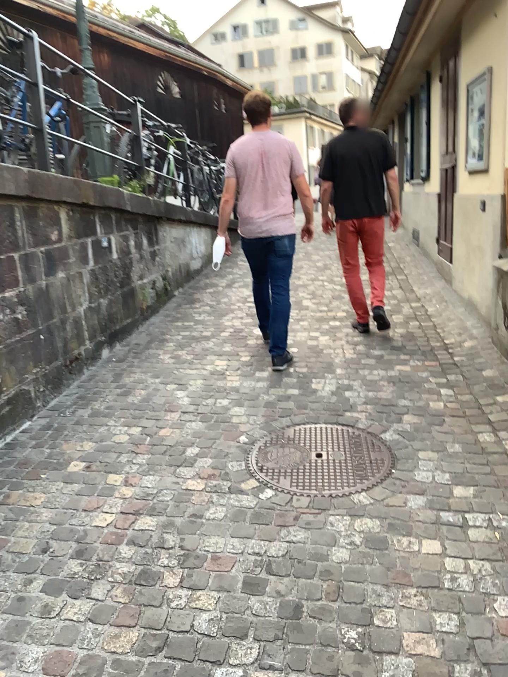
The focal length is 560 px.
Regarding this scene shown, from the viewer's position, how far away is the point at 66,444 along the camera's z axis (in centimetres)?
311

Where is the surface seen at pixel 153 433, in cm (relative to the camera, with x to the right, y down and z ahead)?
(-57, 55, 318)

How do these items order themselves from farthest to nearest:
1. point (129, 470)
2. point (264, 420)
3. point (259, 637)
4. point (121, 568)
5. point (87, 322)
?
1. point (87, 322)
2. point (264, 420)
3. point (129, 470)
4. point (121, 568)
5. point (259, 637)

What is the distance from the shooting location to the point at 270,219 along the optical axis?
3.85 meters

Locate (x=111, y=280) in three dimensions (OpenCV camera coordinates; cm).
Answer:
(-121, -47, 473)

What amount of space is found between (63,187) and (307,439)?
2320mm

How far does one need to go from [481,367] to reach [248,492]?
6.64 ft

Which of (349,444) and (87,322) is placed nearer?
(349,444)

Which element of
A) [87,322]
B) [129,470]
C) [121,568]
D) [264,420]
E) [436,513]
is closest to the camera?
[121,568]

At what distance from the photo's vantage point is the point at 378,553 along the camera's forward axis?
2.13 m

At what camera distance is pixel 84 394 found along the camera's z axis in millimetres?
3770

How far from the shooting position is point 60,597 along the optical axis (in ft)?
6.57

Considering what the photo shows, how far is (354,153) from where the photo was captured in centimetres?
426

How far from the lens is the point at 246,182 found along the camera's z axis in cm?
380

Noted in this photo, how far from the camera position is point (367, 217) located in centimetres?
444

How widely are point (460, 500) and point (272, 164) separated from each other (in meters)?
2.44

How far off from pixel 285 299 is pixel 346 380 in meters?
0.78

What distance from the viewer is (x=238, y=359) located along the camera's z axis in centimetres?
425

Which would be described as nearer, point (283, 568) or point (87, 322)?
point (283, 568)

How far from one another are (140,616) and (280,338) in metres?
2.46

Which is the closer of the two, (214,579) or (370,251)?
(214,579)

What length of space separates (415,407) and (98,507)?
1843 mm

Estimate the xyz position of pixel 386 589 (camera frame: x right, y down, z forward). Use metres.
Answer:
(0.45, 0.87, 1.95)
